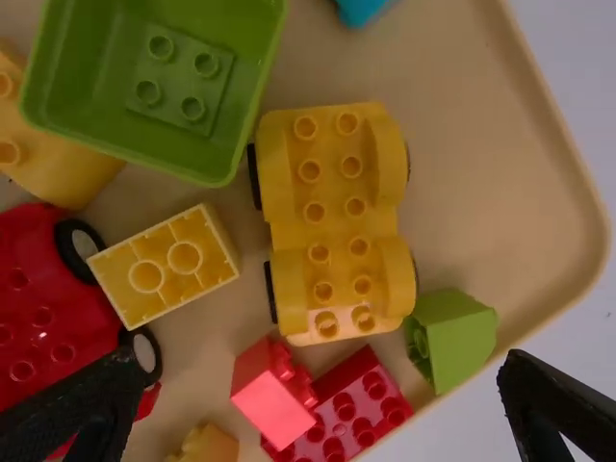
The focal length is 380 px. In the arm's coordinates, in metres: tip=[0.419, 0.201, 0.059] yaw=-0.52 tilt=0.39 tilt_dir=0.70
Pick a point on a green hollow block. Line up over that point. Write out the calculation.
Green hollow block: at (449, 329)
Spot straight below the gripper: (299, 312)
Offset right in the picture ~ 0.063 m
Offset up in the picture ~ -0.011 m
Picture right, in the arm's axes = (cos(yaw), sin(yaw)) = (cos(-0.52), sin(-0.52)) = (0.868, -0.497)
Picture up, in the arm's axes = (-sin(yaw), cos(yaw)) = (0.497, 0.868)
Move = offset right * picture right + offset up * picture up = 0.063 * (0.868, -0.497) + (-0.011) * (0.497, 0.868) = (0.049, -0.041) m
Target = tip + move = (0.419, 0.201) + (0.049, -0.041) = (0.468, 0.160) m
Distance to move = sqrt(0.049**2 + (-0.041)**2) = 0.064 m
Lined up to begin with (within 0.02 m)? 0.064 >= 0.02, so no
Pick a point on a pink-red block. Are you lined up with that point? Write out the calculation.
Pink-red block: at (272, 394)
Spot straight below the gripper: (299, 312)
Offset right in the picture ~ -0.011 m
Offset up in the picture ~ -0.033 m
Picture right, in the arm's axes = (cos(yaw), sin(yaw)) = (cos(-0.52), sin(-0.52)) = (0.868, -0.497)
Picture up, in the arm's axes = (-sin(yaw), cos(yaw)) = (0.497, 0.868)
Move = offset right * picture right + offset up * picture up = -0.011 * (0.868, -0.497) + (-0.033) * (0.497, 0.868) = (-0.026, -0.023) m
Target = tip + move = (0.419, 0.201) + (-0.026, -0.023) = (0.393, 0.178) m
Distance to move = sqrt((-0.026)**2 + (-0.023)**2) = 0.035 m
Lined up (within 0.02 m)? 0.035 >= 0.02, so no
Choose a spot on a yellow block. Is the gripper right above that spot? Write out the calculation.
Yellow block: at (183, 259)
Spot straight below the gripper: (299, 312)
Offset right in the picture ~ -0.044 m
Offset up in the picture ~ 0.021 m
Picture right, in the arm's axes = (cos(yaw), sin(yaw)) = (cos(-0.52), sin(-0.52)) = (0.868, -0.497)
Picture up, in the arm's axes = (-sin(yaw), cos(yaw)) = (0.497, 0.868)
Move = offset right * picture right + offset up * picture up = -0.044 * (0.868, -0.497) + 0.021 * (0.497, 0.868) = (-0.028, 0.040) m
Target = tip + move = (0.419, 0.201) + (-0.028, 0.040) = (0.391, 0.241) m
Distance to move = sqrt((-0.028)**2 + 0.040**2) = 0.049 m
Lined up (within 0.02 m)? 0.049 >= 0.02, so no
